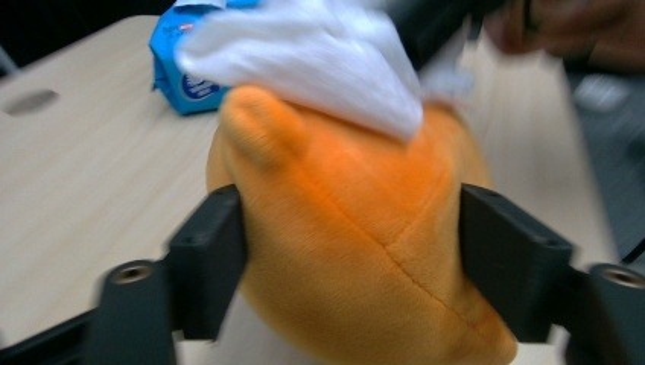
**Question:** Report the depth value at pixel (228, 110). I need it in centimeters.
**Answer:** 7.7

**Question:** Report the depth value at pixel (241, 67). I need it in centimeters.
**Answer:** 7.6

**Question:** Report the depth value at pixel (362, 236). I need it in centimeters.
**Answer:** 7.5

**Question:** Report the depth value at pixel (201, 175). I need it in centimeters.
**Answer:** 25.0

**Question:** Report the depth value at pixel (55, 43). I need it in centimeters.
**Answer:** 141.9

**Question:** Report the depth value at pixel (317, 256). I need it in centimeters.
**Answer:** 7.7

